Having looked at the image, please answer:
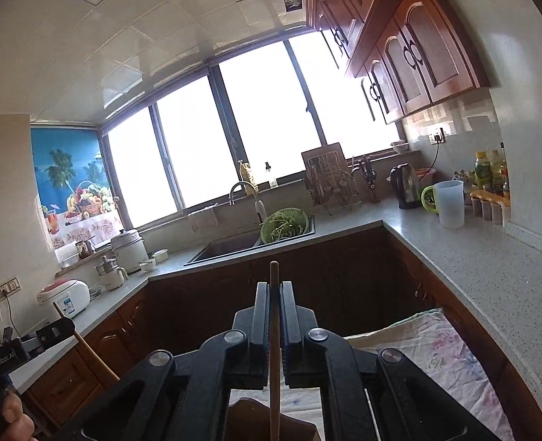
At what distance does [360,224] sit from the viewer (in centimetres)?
113.6

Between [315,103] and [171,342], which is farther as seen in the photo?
[315,103]

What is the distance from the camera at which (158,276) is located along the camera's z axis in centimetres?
137.3

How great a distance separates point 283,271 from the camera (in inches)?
48.57

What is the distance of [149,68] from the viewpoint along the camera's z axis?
148.2cm

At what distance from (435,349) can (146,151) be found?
7.938 feet

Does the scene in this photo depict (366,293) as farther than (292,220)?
No

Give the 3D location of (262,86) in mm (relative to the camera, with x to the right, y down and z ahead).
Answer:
(-67, -1092, 1751)

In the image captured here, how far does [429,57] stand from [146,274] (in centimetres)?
191.6

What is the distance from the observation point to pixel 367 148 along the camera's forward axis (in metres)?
1.706

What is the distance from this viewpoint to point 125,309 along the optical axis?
3.699 feet

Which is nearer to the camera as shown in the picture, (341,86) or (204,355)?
(204,355)

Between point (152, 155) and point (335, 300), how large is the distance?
1.954m

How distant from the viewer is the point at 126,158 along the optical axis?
6.725 feet

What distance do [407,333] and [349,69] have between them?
5.061 feet

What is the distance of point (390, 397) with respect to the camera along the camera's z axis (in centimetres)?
4.9

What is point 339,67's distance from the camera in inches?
54.91

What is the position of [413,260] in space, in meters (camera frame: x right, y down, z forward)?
(0.514, 0.141, 0.753)

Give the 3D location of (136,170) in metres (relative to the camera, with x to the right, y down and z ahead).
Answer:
(-1.309, -0.496, 2.060)

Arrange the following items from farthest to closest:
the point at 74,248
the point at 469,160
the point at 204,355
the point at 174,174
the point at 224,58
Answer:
the point at 174,174 > the point at 224,58 > the point at 74,248 > the point at 469,160 > the point at 204,355

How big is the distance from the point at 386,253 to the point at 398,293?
0.219 metres

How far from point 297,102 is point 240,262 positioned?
130.1 centimetres

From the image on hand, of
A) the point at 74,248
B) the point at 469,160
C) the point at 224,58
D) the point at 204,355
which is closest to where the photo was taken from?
the point at 204,355
